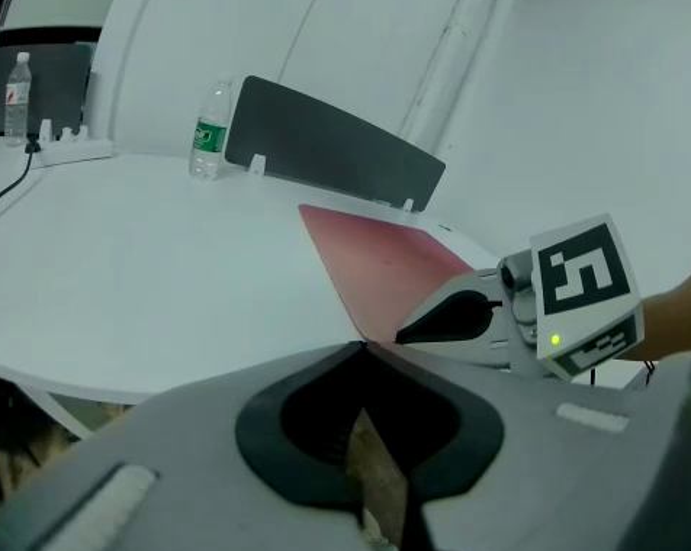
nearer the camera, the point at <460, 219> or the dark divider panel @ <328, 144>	The dark divider panel @ <328, 144>.
